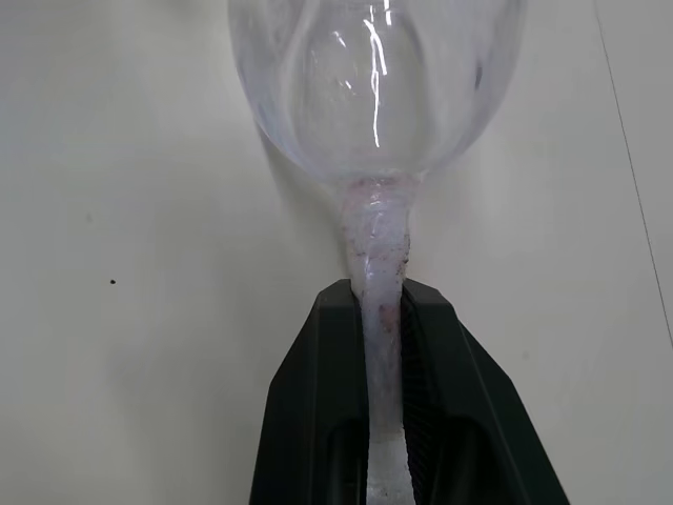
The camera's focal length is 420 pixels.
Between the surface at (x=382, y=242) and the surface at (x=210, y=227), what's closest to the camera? The surface at (x=382, y=242)
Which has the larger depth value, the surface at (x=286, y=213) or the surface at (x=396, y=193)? The surface at (x=286, y=213)
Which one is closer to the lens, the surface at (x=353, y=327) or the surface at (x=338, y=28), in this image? The surface at (x=353, y=327)
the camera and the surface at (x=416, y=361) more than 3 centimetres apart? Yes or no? Yes
